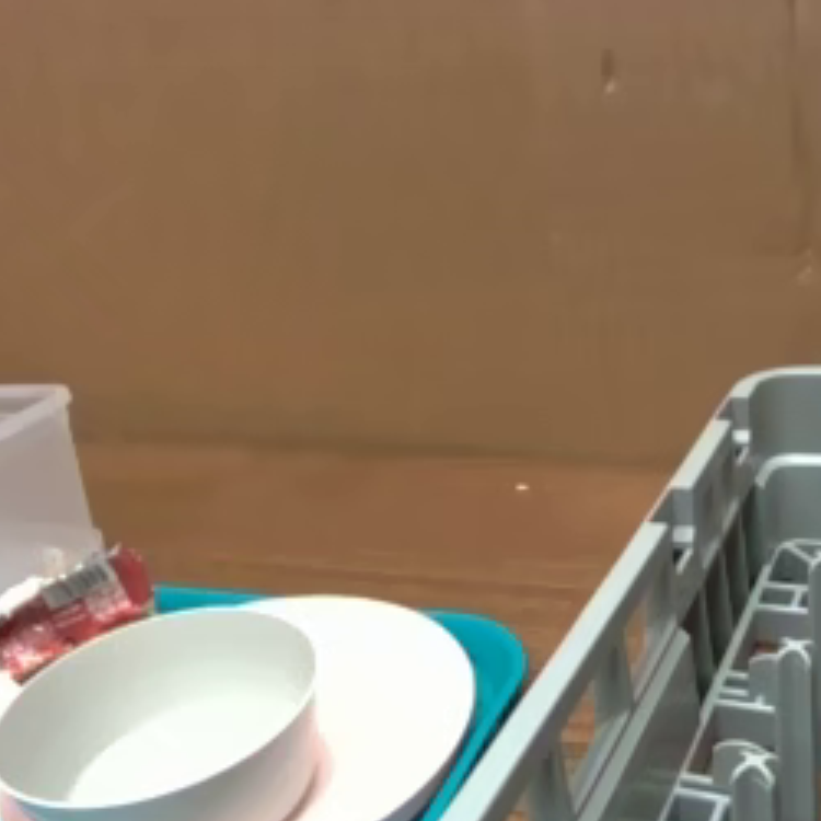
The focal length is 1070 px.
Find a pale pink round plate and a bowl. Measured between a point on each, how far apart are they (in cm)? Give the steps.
Pale pink round plate: pixel (392, 661), depth ≈ 45.5 cm
Bowl: pixel (149, 743), depth ≈ 43.2 cm
Gap in the image plane ≈ 10.0 cm
Depth gap = 45.5 - 43.2 = 2.3 cm
Straight-line distance = √(gap in the image plane² + depth gap²) = √(10.0² + 2.3²) = 10.3 cm
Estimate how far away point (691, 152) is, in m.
0.576
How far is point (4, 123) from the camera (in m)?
0.764
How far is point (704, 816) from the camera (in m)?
0.358
